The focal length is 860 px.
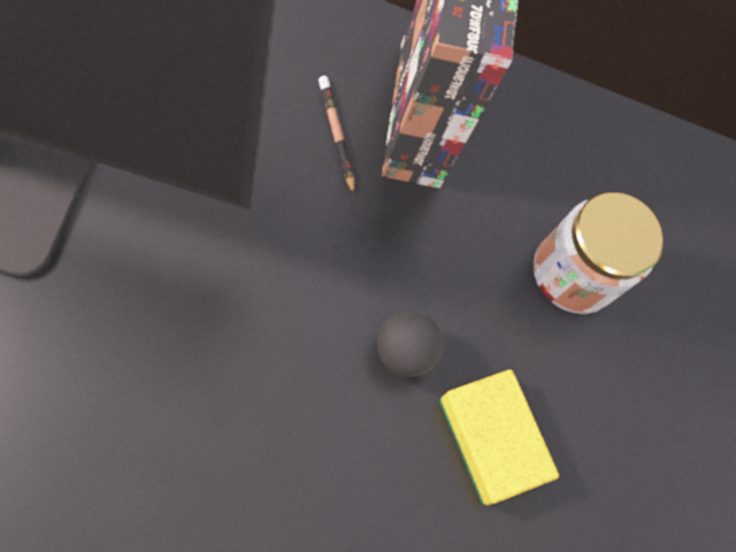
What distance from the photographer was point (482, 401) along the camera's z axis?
2.400ft

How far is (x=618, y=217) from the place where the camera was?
2.412ft

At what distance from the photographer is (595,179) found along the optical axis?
0.863 meters

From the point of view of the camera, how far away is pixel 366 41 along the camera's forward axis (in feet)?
2.869

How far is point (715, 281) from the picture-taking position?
84.6cm

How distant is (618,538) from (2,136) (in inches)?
25.43

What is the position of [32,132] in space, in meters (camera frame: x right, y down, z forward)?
(-0.257, -0.110, 0.645)

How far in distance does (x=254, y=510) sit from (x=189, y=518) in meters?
0.053

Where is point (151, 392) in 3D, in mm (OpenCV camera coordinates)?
(-182, 98, 714)

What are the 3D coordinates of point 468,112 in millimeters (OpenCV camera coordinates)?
(82, -134, 703)

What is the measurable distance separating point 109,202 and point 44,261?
0.080 metres

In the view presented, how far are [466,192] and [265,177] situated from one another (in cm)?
19.4

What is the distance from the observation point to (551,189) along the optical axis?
2.792ft

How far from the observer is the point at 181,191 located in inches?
30.80

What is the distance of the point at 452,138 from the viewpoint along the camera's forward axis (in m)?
0.744

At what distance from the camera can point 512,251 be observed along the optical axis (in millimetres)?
820

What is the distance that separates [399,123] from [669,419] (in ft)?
1.183

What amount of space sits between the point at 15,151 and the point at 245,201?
24.8cm
